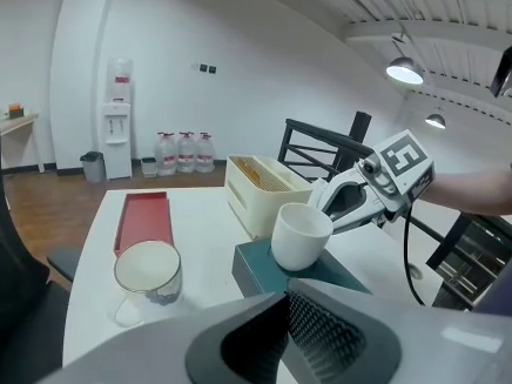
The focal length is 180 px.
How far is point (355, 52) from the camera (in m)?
2.575
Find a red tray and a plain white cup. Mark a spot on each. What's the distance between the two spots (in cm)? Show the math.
Red tray: pixel (143, 220), depth ≈ 33.0 cm
Plain white cup: pixel (290, 248), depth ≈ 22.4 cm
Offset in the image plane ≈ 31.2 cm
Depth offset = 33.0 - 22.4 = 10.6 cm
Total distance = √(offset in the image plane² + depth offset²) = √(31.2² + 10.6²) = 33.0 cm
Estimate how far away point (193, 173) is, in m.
2.175
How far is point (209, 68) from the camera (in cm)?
185.6
